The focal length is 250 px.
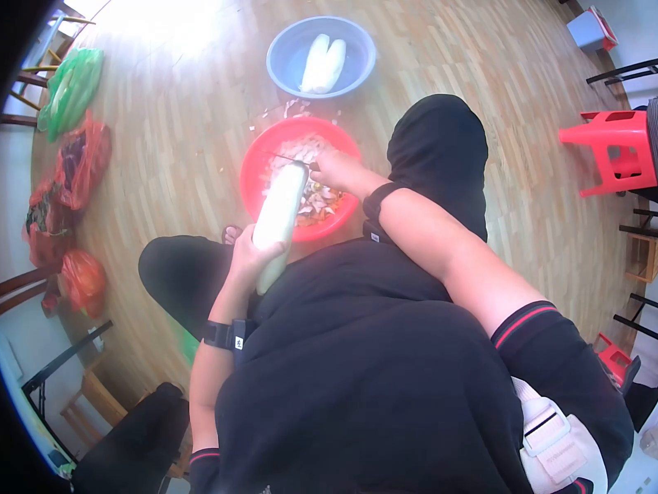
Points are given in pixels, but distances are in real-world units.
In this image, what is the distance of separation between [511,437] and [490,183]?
0.834m

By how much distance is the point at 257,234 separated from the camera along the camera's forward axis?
0.400 metres

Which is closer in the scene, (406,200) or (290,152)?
(406,200)

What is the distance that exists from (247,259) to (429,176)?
0.933 feet

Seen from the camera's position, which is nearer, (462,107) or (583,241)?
(462,107)

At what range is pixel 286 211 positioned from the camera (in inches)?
16.39

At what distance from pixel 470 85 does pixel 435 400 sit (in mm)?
949

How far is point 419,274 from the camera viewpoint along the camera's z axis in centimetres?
28.9

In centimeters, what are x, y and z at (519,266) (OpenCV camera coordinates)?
(73.3, 8.2, 77.9)

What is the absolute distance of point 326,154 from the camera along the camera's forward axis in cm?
41.3

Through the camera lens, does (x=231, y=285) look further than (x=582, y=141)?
No

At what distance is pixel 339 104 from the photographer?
67.8cm

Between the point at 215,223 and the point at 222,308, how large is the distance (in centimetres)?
45.8

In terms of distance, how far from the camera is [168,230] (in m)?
0.717

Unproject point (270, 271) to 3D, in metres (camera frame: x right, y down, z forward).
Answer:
(-0.093, 0.037, 0.391)

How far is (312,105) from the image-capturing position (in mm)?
678

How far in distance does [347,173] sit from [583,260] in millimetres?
1305

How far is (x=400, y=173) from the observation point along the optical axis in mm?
354

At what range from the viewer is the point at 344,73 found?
0.665 metres

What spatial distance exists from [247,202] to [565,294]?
1.404 metres

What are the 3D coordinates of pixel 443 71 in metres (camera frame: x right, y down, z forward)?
(0.371, -0.610, 0.652)
